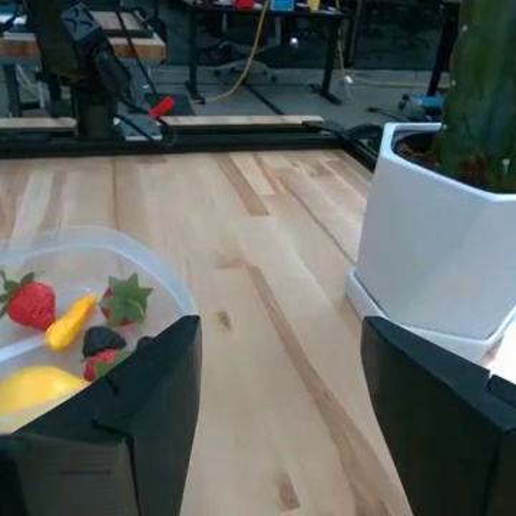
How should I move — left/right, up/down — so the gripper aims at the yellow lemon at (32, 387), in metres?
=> left: 0.121, then down: 0.088
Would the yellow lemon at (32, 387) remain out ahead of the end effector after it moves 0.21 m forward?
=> no
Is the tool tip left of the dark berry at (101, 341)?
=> no
